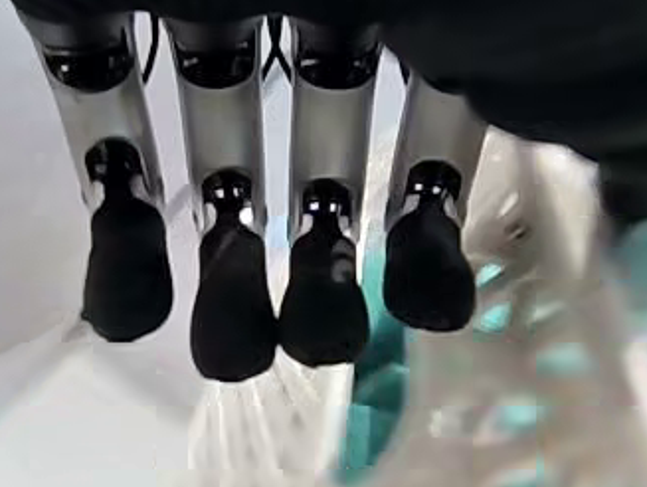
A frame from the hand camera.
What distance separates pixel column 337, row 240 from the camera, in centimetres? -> 12.3
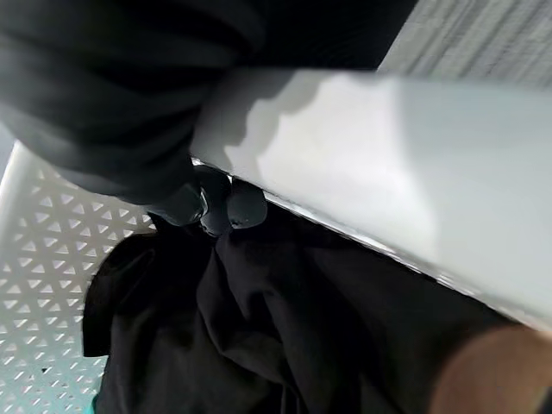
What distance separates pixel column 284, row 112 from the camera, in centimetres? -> 6.2
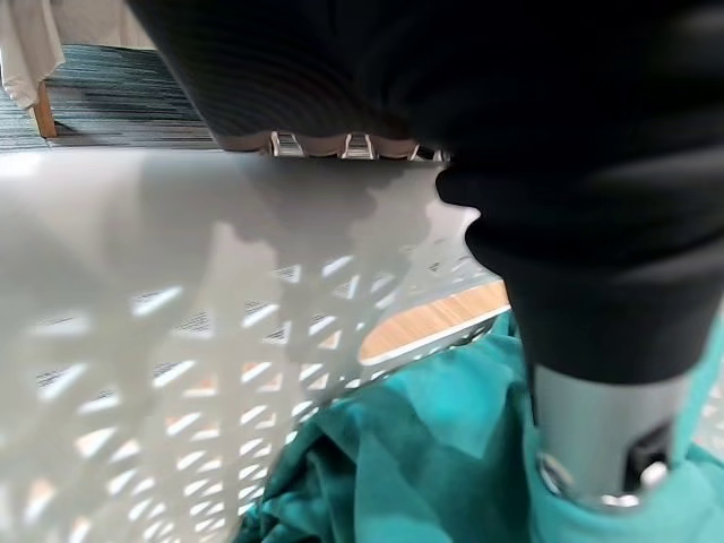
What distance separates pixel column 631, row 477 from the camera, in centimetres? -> 6.0
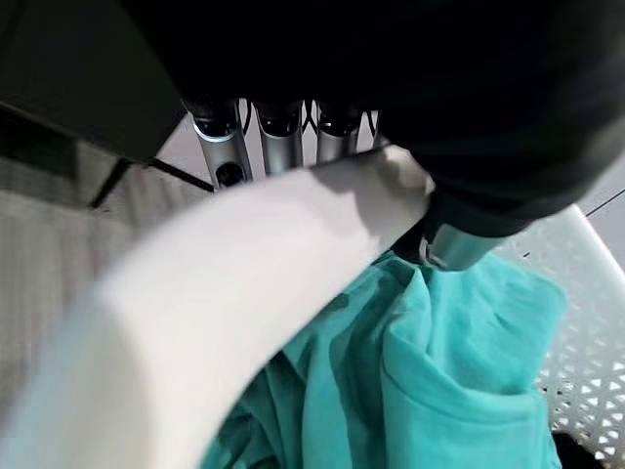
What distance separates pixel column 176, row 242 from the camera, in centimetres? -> 6.4
